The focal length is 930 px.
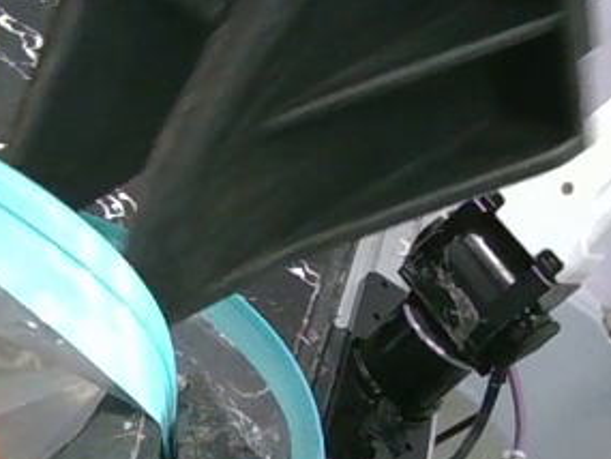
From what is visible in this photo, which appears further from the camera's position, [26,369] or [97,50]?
[97,50]

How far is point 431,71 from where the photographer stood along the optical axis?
15.4 centimetres

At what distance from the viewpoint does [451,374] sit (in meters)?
0.569

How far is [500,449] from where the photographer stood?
2.085ft

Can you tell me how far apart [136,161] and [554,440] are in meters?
0.571

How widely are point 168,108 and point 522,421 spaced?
520mm

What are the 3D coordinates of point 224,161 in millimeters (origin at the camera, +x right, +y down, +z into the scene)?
(-13, -10, 140)

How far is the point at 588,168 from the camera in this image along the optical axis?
0.517 metres

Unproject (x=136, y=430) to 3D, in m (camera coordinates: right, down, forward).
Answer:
(-0.021, 0.025, 0.111)

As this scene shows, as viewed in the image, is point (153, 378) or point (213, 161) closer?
point (153, 378)

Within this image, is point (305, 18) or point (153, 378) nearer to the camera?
point (153, 378)

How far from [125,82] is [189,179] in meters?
0.052

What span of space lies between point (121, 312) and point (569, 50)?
0.275ft

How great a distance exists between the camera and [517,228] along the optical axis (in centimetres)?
53.3

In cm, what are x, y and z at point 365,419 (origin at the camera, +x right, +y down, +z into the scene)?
(3.5, 11.6, 57.0)

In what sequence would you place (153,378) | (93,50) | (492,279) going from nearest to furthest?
(153,378), (93,50), (492,279)

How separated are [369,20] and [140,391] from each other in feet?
0.231

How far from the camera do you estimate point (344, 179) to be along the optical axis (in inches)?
6.06

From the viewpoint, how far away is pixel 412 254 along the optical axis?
55.3 cm

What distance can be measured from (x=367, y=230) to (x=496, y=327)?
389 millimetres

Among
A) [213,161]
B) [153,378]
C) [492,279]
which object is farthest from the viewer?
[492,279]

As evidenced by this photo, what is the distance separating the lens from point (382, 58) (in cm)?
15.2

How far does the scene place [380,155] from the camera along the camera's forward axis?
157 mm
